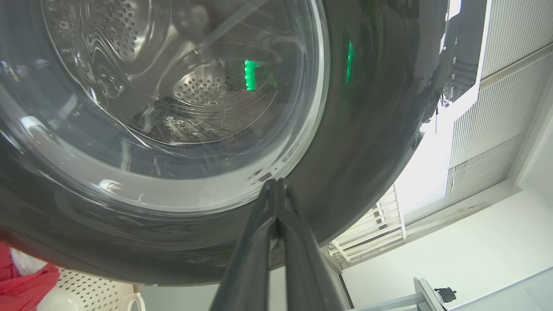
Q1. 100 centimeters — is the spot at pixel column 496, row 195 closer than that to the camera? (Y/N)
A1. N

Q2. 330 centimeters — is the spot at pixel column 470, row 171 closer than that to the camera? (Y/N)
A2. Y

Q3. 200 centimeters — is the spot at pixel column 465, row 130 closer than that to the camera? (Y/N)
A3. Y

Q4. 90 centimeters — is the spot at pixel column 435, row 182 closer than that to the camera? (Y/N)
A4. N

Q5. 120 centimeters — is the spot at pixel column 482, row 205 closer than that to the camera? (Y/N)
A5. N

